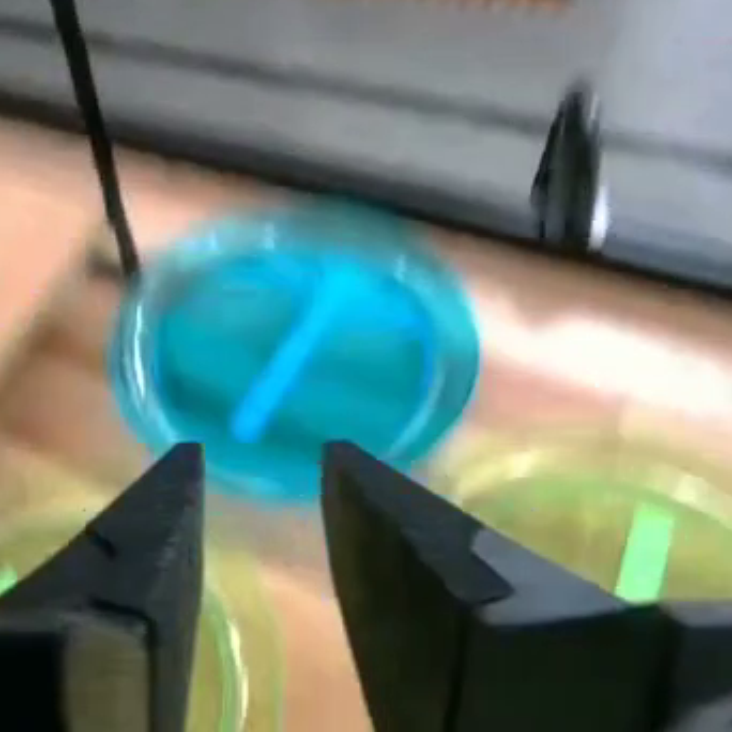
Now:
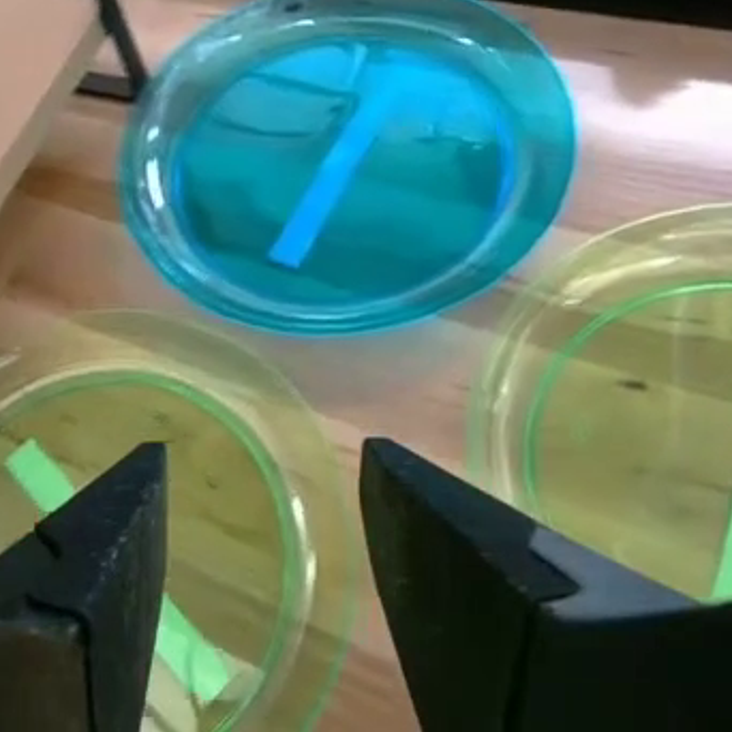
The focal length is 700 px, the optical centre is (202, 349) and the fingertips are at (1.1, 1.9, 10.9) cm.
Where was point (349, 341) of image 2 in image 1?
[290, 508]
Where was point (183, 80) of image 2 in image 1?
[169, 274]
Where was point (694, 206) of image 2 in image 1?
[568, 422]
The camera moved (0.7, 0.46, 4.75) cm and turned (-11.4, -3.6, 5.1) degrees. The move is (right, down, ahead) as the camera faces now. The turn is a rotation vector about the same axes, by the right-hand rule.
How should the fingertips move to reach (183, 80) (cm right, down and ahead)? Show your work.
Same point in image 1: (169, 274)
Lens distortion: small
Without the rotation = (169, 274) rotated by (11.4, 3.6, -5.1) degrees = (199, 130)
Shift in y = 130 - 80 = 50 px
Pixels from centre = 130 - 349 = -219 px
Depth = (focal length * move down - pixels from centre * move ahead) / shift = (700 * 0.46 - (-219) * 4.75) / 50 = (322 - (-1040.25)) / 50 = 1362.25 / 50 = 27.2 cm
Right of the camera = (x - centre x) * depth / focal length = (183 - 202) * 27.2 / 700 = -0.7 cm
Down from the camera = (y - centre y) * depth / focal length = (80 - 349) * 27.2 / 700 = -10.5 cm
From the fingertips = (right, down, depth) - fingertips = (-0.7, -10.5, 27.2) - (1.1, 1.9, 10.9) = (-1.8, -12.4, 16.3) cm
Is that point where the fingertips would close? no
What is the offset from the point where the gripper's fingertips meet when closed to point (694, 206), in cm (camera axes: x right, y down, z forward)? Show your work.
Same point in image 1: (568, 422)
Lens distortion: small
Without the rotation = (568, 422) rotated by (11.4, 3.6, -5.1) degrees = (627, 246)
Shift in x = 627 - 694 = -67 px
Pixels from centre = 627 - 202 = 425 px
Depth = (focal length * move right - pixels from centre * move ahead) / shift = (700 * 0.7 - 425 * 4.75) / (-67) = (490 - 2018.75) / (-67) = -1528.75 / (-67) = 22.8 cm
Right of the camera ≈ 16.2 cm
Down from the camera ≈ -4.7 cm
From the fingertips = (right, down, depth) - fingertips = (16.2, -4.7, 22.8) - (1.1, 1.9, 10.9) = (15.1, -6.6, 11.9) cm
Is that point where the fingertips would close? no
